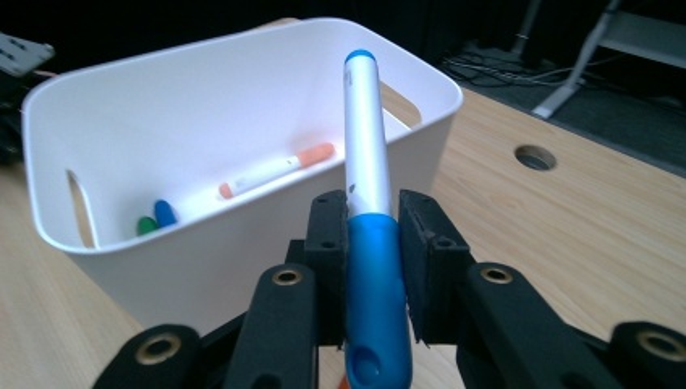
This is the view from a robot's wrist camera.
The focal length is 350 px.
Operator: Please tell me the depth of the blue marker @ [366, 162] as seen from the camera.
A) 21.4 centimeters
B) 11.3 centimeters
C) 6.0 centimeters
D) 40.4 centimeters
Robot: B) 11.3 centimeters
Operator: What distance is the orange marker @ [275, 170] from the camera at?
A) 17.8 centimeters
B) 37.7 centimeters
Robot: B) 37.7 centimeters
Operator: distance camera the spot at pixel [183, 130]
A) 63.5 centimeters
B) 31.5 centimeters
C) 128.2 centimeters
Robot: B) 31.5 centimeters
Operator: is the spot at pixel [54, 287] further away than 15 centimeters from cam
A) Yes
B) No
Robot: A) Yes
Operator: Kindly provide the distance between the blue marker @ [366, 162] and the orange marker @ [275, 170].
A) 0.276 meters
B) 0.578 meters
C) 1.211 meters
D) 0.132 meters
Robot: A) 0.276 meters
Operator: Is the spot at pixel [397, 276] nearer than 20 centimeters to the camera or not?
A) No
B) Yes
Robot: B) Yes
